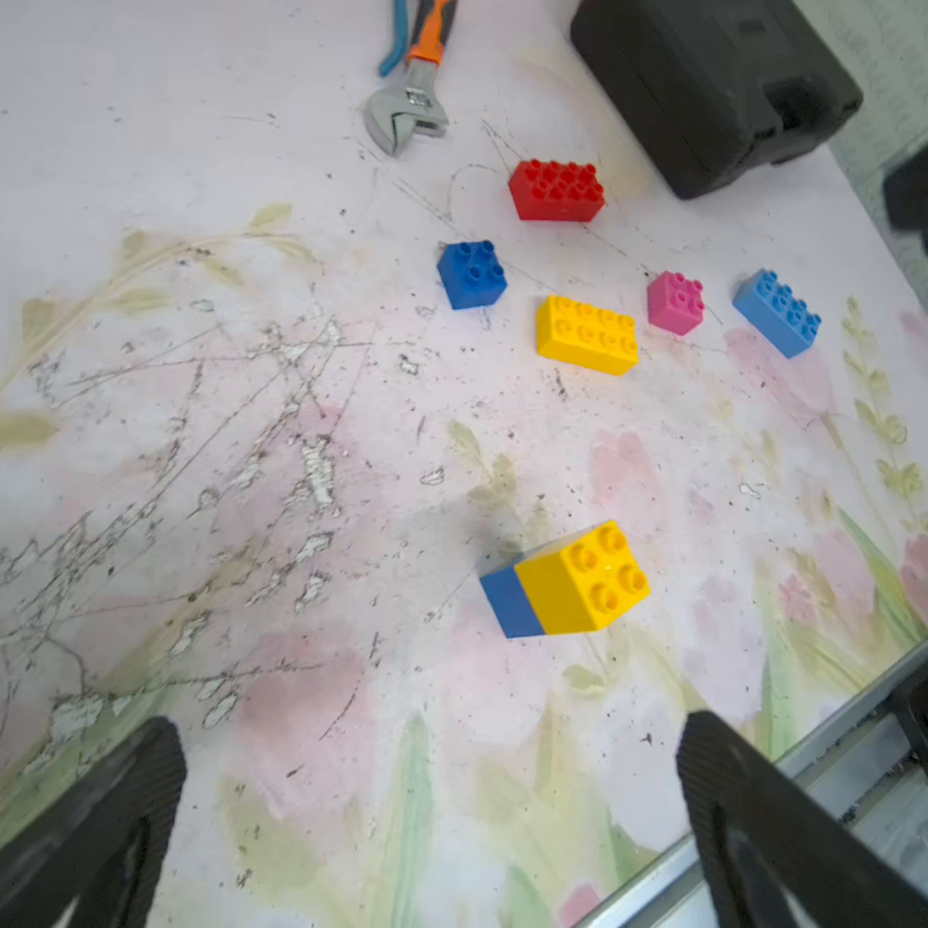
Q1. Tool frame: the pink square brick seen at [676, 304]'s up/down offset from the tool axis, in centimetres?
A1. up: 0.9cm

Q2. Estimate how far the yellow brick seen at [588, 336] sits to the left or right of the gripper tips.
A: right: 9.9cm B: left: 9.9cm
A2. A

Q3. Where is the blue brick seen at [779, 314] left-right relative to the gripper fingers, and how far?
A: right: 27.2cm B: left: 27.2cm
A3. A

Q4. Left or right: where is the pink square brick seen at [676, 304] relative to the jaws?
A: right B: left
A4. A

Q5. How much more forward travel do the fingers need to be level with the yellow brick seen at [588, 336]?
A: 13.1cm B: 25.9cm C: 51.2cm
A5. B

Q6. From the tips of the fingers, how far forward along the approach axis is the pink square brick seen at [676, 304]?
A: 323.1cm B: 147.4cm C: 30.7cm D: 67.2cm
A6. C

